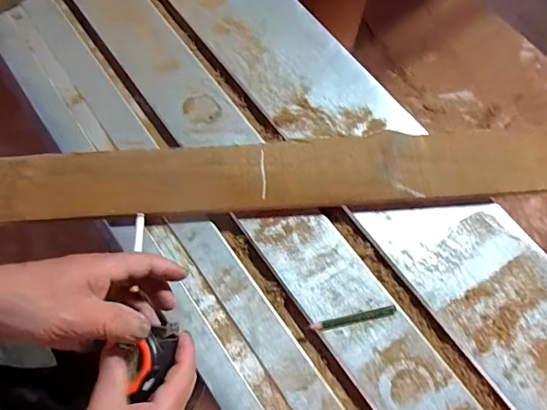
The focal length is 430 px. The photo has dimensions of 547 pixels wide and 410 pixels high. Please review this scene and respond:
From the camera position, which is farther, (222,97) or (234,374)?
(222,97)

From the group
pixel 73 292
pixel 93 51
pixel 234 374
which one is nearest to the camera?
pixel 73 292

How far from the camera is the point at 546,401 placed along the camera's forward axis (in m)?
0.424

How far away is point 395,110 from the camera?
1.770 ft

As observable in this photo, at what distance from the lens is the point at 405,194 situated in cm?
48.2

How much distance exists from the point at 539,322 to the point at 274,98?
38.4 cm

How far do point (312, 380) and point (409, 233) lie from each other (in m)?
0.192

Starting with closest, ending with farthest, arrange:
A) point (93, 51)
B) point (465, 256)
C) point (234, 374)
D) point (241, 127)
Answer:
1. point (234, 374)
2. point (465, 256)
3. point (241, 127)
4. point (93, 51)

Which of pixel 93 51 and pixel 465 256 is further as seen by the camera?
pixel 93 51

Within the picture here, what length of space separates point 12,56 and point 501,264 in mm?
651

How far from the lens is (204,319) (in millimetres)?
452

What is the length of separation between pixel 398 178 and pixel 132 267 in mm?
300

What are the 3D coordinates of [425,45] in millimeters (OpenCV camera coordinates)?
(556, -583, 1586)

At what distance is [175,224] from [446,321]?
309 millimetres

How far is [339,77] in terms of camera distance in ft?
1.809

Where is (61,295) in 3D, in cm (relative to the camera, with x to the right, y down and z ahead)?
(-15.2, 6.5, 30.3)

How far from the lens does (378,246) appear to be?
1.571 feet

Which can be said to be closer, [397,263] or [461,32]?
[397,263]

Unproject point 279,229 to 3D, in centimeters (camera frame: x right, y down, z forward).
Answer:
(0.7, 2.8, 48.3)

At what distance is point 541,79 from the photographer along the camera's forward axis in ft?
5.154

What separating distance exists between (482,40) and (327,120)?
1351mm

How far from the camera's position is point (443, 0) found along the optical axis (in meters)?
1.598

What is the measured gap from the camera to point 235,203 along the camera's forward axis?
48.4 centimetres
